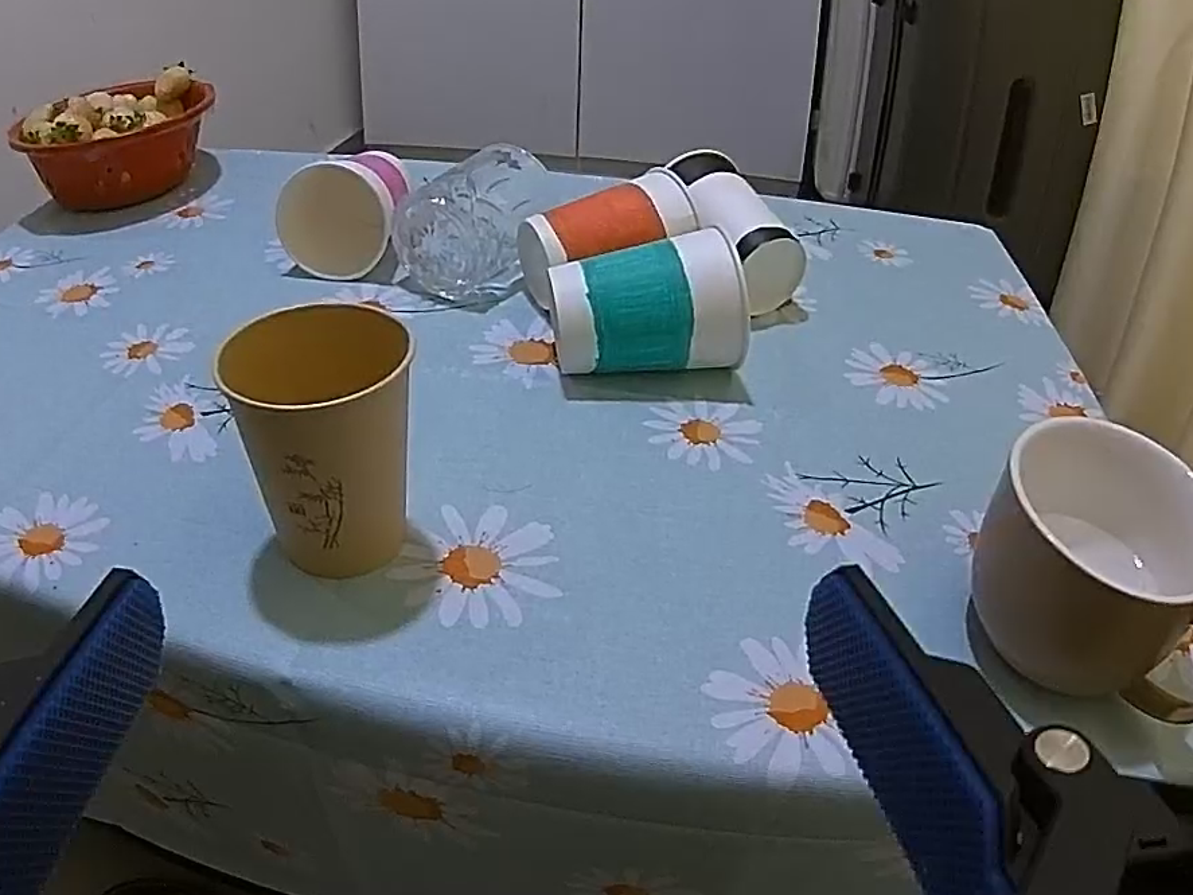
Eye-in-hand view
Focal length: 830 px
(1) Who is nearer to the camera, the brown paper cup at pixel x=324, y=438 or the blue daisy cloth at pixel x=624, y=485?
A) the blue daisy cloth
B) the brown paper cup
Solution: B
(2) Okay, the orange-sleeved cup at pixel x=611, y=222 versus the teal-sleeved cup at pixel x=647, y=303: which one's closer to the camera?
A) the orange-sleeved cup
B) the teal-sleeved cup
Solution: B
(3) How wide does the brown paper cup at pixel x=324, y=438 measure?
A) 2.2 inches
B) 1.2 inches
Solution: A
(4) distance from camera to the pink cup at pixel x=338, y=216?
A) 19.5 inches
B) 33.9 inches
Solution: A
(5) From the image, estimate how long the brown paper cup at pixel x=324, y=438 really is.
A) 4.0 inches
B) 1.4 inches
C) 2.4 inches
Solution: A
